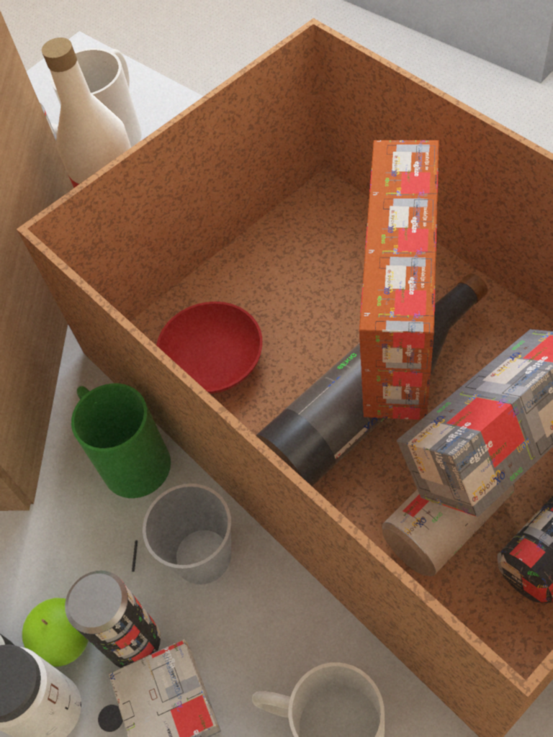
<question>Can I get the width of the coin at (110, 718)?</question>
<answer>around 0.02 metres</answer>
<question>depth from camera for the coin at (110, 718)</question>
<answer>around 0.80 metres</answer>
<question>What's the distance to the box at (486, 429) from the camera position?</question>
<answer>around 0.73 metres</answer>
